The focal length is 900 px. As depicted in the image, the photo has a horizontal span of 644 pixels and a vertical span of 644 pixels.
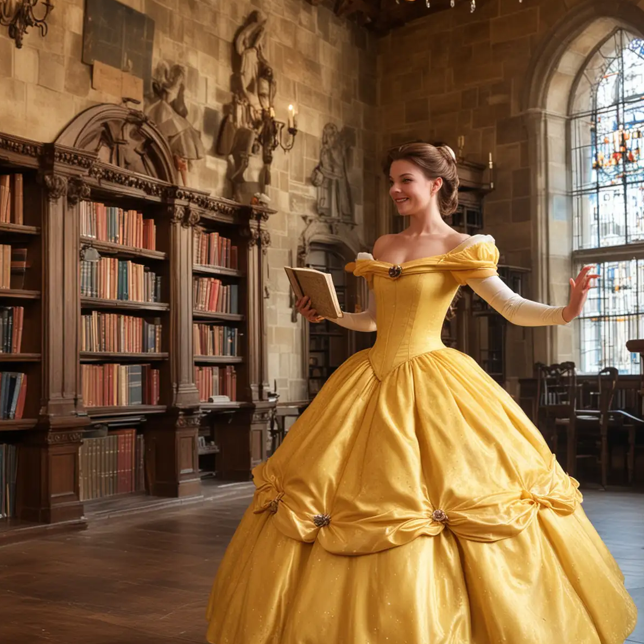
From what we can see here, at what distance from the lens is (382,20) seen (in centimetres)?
1073

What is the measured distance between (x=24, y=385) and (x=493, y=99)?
21.7ft

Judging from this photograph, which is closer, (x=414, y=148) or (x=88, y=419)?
(x=414, y=148)

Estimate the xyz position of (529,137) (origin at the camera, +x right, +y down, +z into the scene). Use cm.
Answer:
(230, -205, 1005)

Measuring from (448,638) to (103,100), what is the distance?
19.8 feet

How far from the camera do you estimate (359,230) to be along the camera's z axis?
34.0ft

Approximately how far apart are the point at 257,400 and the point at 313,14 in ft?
14.8

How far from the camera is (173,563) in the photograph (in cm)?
456

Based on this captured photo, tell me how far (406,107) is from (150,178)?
472cm

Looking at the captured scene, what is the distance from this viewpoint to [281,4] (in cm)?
940

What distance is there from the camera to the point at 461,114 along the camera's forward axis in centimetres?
1046

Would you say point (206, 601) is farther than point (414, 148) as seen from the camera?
Yes

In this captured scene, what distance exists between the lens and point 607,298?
32.9 feet

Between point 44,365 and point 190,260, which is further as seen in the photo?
point 190,260

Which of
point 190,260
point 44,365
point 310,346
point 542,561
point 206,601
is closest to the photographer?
point 542,561

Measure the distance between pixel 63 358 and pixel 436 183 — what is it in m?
3.81

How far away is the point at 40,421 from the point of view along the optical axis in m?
5.71

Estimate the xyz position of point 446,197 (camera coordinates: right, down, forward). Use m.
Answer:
(0.39, -0.39, 2.84)

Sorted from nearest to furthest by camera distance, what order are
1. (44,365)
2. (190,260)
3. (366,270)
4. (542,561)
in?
(542,561) < (366,270) < (44,365) < (190,260)

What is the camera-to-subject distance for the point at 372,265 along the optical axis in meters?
2.71

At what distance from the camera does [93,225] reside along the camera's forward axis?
21.3 ft

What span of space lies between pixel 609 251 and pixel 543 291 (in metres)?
0.86

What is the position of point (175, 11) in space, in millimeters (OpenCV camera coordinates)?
(-1322, -2797, 8066)
